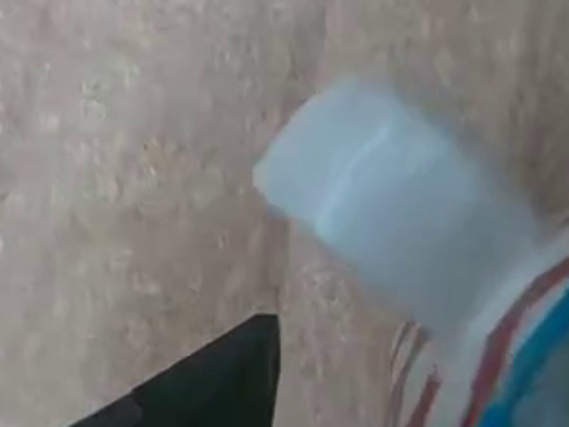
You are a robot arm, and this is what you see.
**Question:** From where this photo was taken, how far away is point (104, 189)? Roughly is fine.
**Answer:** The camera is 6 inches from point (104, 189).

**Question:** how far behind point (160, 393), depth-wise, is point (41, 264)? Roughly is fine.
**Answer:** Around 3 inches, I think.

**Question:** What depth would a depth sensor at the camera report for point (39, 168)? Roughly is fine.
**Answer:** The depth is 6 inches.

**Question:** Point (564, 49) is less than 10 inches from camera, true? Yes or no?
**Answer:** yes

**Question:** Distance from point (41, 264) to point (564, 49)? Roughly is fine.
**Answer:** Roughly 6 inches.

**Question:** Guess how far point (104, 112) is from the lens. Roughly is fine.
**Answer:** It's 6 inches away.

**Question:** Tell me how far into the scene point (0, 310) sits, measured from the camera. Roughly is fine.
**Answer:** It's about 6 inches away.

